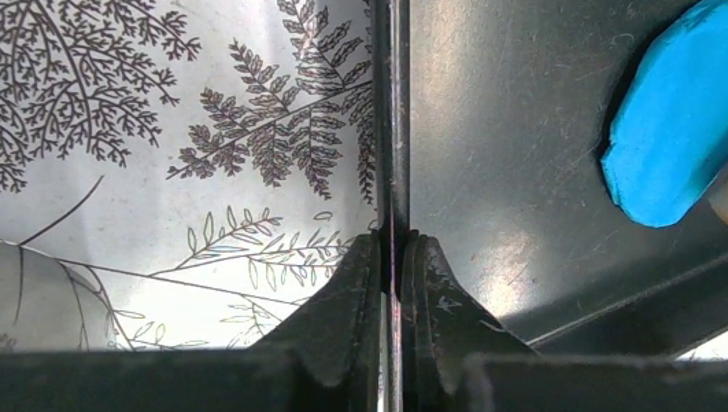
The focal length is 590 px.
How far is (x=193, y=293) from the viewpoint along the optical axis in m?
0.15

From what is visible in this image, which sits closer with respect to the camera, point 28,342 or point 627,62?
point 28,342

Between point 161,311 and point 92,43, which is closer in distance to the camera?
point 92,43

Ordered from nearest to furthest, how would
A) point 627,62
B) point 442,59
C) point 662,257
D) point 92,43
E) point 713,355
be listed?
point 92,43 → point 442,59 → point 627,62 → point 662,257 → point 713,355

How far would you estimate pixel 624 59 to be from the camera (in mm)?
172

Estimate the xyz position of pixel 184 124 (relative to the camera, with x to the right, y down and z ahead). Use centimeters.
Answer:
(-3.9, -1.8, 13.0)

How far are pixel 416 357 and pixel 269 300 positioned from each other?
0.318 feet

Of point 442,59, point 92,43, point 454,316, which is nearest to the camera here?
point 454,316

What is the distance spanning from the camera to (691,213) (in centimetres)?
23.4

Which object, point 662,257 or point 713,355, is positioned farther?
point 713,355

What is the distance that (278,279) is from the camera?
16.3cm

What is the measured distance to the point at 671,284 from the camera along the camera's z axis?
254 millimetres

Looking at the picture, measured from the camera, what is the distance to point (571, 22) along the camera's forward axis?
15.7 cm

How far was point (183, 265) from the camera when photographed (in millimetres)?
149

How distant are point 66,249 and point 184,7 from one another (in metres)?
0.06

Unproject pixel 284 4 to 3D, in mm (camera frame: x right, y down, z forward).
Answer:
(-17, -43, 125)

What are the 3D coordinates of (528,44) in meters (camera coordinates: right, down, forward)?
(0.045, -0.044, 0.154)

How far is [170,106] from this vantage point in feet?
0.42

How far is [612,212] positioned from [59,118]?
0.18 m

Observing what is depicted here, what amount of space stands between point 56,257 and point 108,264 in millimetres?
11

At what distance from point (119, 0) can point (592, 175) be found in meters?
0.15

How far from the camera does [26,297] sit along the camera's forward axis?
127 millimetres

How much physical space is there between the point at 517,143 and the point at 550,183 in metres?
0.02
